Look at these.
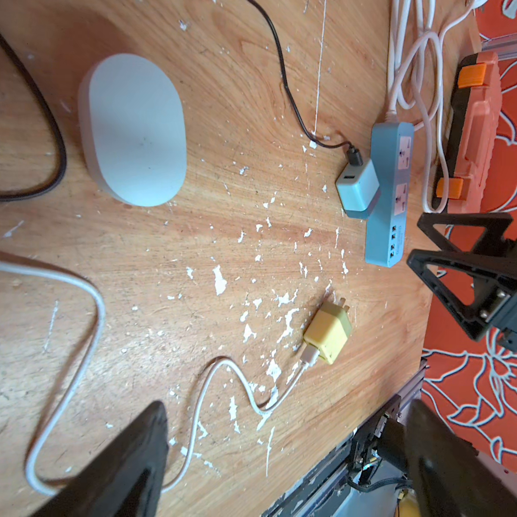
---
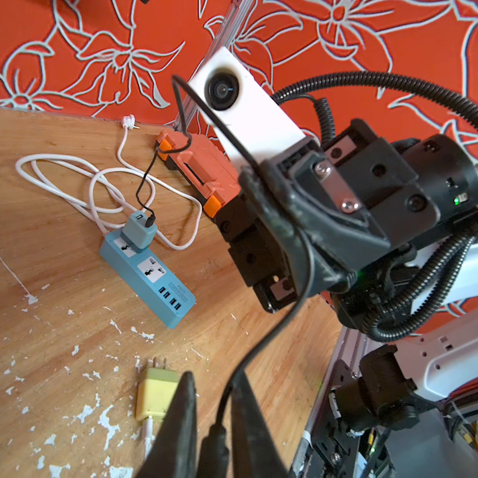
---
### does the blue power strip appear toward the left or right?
left

